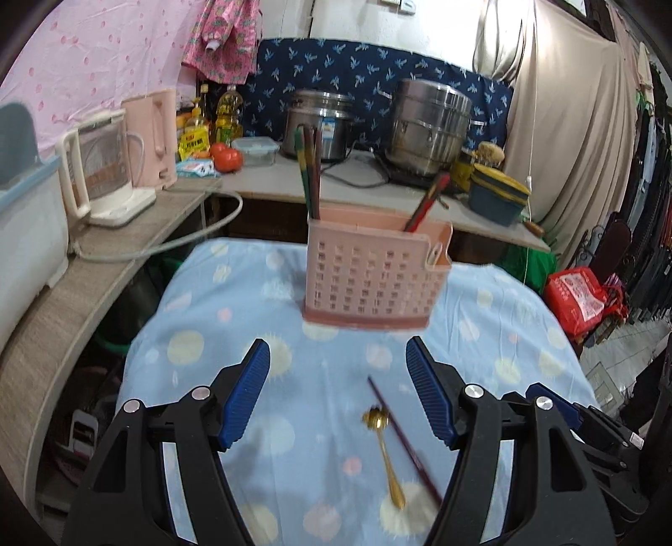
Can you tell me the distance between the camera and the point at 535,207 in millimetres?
986

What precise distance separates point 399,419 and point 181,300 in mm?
325

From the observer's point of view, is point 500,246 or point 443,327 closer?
point 443,327

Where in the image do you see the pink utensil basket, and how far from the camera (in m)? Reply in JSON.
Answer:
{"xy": [374, 277], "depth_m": 0.302}

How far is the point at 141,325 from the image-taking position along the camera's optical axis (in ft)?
1.522

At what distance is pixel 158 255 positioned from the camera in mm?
531

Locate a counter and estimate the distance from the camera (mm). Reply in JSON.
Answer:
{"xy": [269, 181], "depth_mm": 658}

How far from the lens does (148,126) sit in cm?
38.0

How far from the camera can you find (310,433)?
8.86 inches

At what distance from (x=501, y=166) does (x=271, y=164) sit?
0.994 m

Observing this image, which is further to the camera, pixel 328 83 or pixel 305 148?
pixel 328 83

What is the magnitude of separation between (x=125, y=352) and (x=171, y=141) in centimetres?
45.7

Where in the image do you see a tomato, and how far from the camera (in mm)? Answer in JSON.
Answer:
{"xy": [227, 158], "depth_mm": 650}

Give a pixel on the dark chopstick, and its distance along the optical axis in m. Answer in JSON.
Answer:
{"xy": [403, 437], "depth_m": 0.229}

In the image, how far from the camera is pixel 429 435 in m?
0.230

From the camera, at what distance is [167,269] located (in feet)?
1.920

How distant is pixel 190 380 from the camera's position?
24.2 cm

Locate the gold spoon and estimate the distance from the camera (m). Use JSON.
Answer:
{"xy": [384, 454], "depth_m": 0.212}

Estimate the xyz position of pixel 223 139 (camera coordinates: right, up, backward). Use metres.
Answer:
(-0.413, 0.489, -0.793)

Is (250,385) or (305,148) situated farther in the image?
(305,148)

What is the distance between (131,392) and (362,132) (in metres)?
1.200

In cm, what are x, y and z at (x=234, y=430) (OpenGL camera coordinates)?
(-3.3, -5.1, -6.7)
